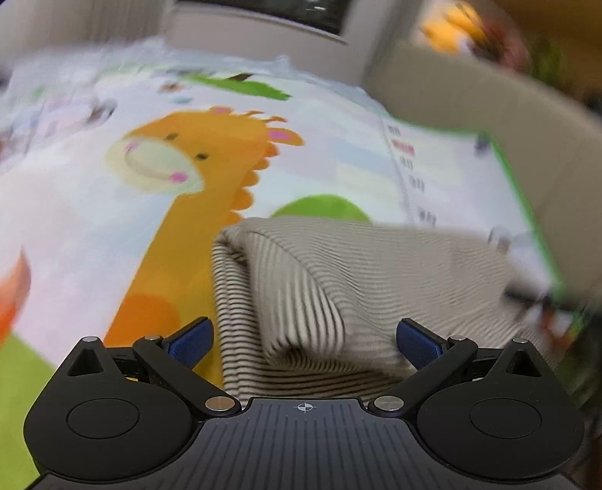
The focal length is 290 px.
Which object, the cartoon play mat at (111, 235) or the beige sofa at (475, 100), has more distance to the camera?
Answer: beige sofa
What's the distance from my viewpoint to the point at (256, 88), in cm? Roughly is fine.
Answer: 61
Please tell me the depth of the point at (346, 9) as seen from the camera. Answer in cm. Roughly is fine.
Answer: 157
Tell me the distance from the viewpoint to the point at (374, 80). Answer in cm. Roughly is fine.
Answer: 118
